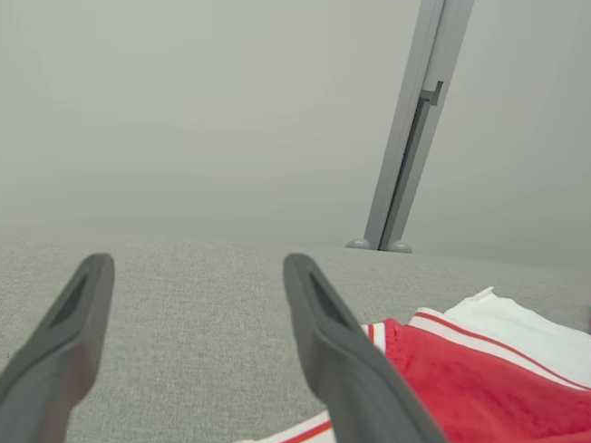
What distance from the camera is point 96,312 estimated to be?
0.082 m

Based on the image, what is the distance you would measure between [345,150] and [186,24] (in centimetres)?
29.8

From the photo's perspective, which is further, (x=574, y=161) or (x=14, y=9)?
(x=574, y=161)

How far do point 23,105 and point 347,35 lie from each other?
0.490 metres

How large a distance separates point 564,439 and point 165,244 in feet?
1.067

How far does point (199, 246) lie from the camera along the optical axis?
423 mm

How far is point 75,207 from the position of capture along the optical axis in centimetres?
69.7

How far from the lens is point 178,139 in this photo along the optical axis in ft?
2.198

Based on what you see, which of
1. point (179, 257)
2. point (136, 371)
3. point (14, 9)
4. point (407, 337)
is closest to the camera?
point (136, 371)

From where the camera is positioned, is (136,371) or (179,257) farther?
(179,257)

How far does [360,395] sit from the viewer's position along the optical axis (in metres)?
0.075

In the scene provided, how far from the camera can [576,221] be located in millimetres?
803

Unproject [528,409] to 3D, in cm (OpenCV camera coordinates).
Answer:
(12.6, 10.3, 26.3)

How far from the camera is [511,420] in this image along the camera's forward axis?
25.6 centimetres

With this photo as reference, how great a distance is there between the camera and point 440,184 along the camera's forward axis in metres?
0.753

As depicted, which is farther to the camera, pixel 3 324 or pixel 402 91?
pixel 402 91

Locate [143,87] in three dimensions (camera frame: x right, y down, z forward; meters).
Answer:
(-0.223, -0.199, 0.632)

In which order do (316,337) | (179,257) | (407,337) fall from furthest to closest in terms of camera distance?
(179,257)
(407,337)
(316,337)

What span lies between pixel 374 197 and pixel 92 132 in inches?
18.11

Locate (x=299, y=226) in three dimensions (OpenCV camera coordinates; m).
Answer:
(0.005, 0.010, 0.755)

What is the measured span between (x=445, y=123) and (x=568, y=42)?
186 millimetres

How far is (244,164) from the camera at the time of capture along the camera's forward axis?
0.698 metres

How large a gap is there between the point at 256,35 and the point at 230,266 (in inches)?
14.98
